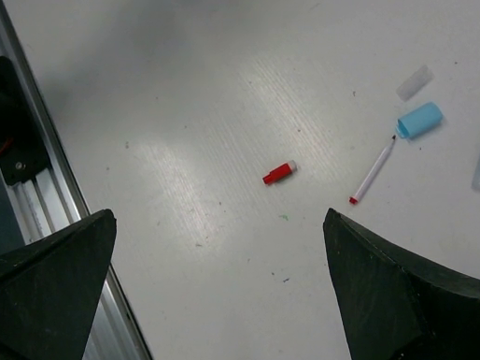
(1) Gripper yanks the light blue cap at (421, 120) sideways, camera view: which way does it go, right or left?
A) right
B) left
Solution: B
(2) The light blue cap at (421, 120) would fall on which page of a book spread, right or left, if the image is printed as-is?
A) left
B) right
Solution: B
